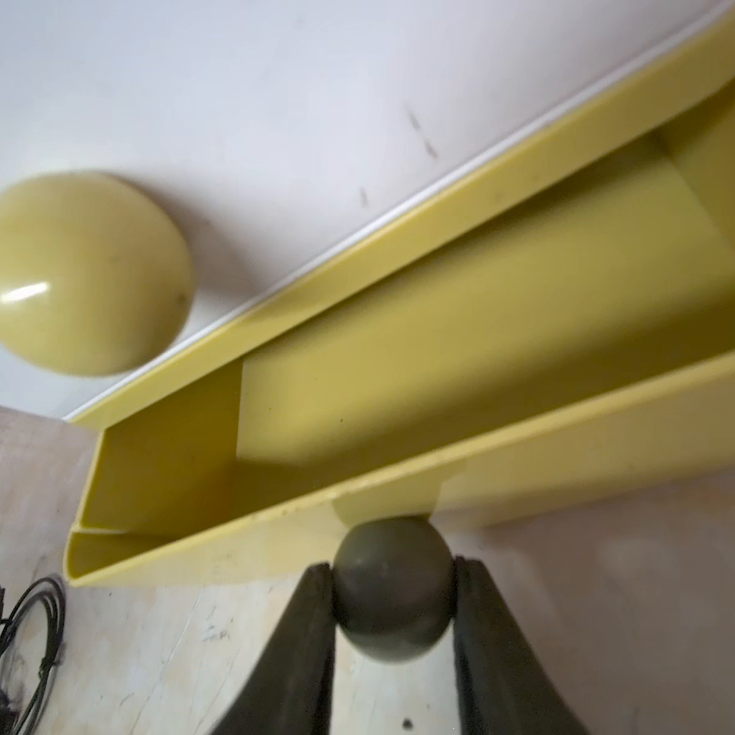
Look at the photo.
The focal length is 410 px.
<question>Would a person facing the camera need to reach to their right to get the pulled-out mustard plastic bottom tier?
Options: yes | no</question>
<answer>no</answer>
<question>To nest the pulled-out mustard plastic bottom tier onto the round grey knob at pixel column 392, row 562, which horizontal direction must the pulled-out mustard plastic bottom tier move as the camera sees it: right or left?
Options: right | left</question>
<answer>left</answer>
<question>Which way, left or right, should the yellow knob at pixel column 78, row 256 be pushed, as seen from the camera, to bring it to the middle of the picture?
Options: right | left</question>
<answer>right</answer>
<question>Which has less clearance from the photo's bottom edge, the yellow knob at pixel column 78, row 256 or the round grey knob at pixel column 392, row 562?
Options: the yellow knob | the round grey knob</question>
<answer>the round grey knob</answer>
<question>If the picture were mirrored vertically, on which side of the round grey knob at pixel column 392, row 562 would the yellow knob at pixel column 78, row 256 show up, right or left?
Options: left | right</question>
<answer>left</answer>
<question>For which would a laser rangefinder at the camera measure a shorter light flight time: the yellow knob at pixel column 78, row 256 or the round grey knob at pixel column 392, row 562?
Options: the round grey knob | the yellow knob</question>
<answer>the yellow knob</answer>
